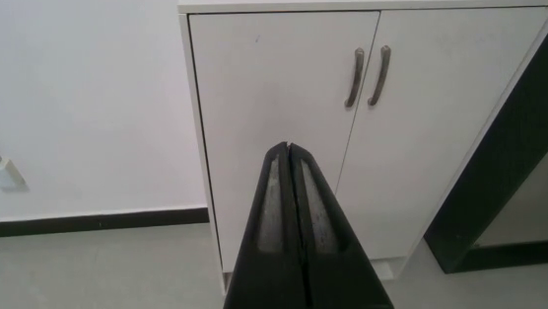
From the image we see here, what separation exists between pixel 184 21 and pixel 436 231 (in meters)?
1.066

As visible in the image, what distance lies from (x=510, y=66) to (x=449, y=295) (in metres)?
0.807

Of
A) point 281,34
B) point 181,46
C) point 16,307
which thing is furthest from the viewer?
point 16,307

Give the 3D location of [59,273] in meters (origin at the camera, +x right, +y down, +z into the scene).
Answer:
(-0.716, 0.397, 1.017)

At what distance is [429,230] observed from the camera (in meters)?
1.150

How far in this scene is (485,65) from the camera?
0.565 meters

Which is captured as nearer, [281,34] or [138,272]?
[281,34]

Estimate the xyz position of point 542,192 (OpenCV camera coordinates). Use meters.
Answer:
(0.725, 0.102, 0.882)

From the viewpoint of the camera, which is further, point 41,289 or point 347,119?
point 41,289

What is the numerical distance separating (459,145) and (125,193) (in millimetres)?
971

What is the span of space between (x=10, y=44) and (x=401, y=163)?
36.11 inches

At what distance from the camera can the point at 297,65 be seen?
0.507m

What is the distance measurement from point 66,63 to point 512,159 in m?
1.114

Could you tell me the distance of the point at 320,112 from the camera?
0.574 meters

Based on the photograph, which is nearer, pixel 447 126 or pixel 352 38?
pixel 352 38

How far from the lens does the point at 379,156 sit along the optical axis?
672 mm

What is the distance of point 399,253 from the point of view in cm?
95.6

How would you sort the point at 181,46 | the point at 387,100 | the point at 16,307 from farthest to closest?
the point at 16,307, the point at 181,46, the point at 387,100

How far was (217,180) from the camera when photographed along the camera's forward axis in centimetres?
63.7

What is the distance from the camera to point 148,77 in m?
0.807

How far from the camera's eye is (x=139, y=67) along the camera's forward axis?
78.7 cm

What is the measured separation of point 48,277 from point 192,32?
40.26 inches

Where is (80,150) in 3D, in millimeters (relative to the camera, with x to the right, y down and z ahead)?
(-571, -12, 917)
